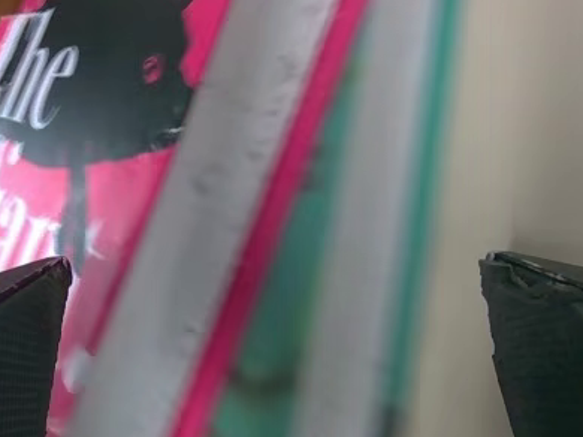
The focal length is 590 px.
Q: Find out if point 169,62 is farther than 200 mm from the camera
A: no
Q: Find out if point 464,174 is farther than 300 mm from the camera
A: no
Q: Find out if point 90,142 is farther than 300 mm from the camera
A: no
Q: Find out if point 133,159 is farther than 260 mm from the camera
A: no
